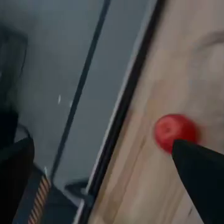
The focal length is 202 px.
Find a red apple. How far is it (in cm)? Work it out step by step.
Position in the image: (173, 130)
Endpoints: (155, 140), (194, 123)
Size in pixels = √((194 - 155)² + (140 - 123)²) = 43 px
True size ≈ 7.6 cm
Depth = focal length · true size / size in pixels = 202 · 7.6 / 43 = 35.7 cm
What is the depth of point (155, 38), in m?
0.47
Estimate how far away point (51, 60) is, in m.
2.27
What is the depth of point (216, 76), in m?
0.38
